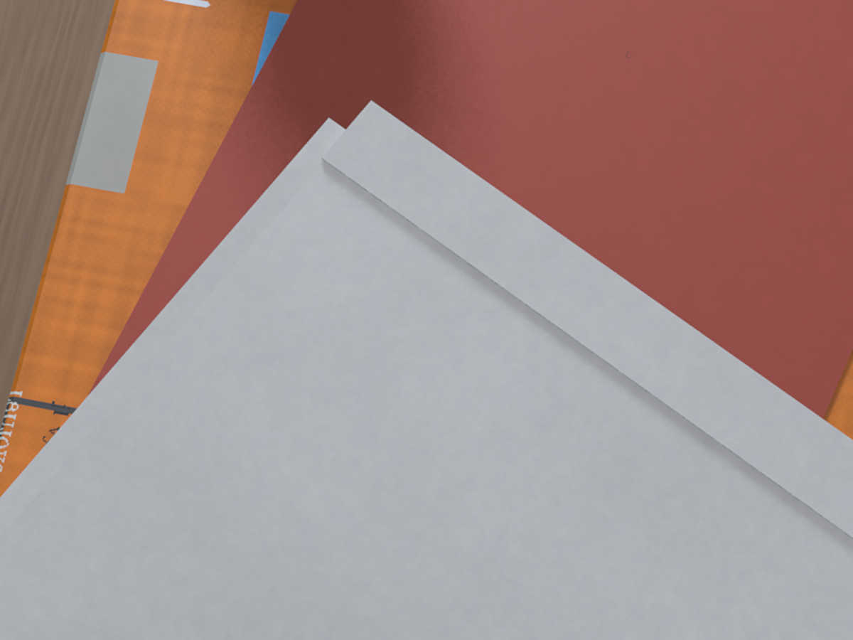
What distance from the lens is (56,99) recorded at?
199.6cm

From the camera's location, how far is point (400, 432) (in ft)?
1.271

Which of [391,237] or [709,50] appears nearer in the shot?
[391,237]

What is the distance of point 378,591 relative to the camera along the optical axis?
37.9 cm

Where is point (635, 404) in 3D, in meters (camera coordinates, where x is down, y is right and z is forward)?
(0.012, 0.031, 0.388)

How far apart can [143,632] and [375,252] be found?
67mm

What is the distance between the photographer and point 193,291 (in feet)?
1.298

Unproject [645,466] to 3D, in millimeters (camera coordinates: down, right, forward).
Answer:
(21, 32, 385)

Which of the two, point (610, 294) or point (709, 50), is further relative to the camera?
point (709, 50)

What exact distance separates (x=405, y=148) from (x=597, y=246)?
53.7 centimetres

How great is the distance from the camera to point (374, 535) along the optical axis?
0.382 metres

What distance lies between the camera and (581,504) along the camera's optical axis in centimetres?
38.3

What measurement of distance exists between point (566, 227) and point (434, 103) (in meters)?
0.068

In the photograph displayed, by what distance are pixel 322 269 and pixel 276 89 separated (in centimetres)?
56.9

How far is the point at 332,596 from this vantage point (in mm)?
379

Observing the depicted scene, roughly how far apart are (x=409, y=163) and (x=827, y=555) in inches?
3.41

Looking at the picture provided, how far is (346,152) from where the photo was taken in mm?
403

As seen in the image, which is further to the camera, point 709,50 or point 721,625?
point 709,50

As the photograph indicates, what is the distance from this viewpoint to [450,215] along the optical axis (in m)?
0.399

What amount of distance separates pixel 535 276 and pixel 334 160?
0.036 metres

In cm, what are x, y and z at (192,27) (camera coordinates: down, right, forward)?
(-10.8, -8.6, 97.0)
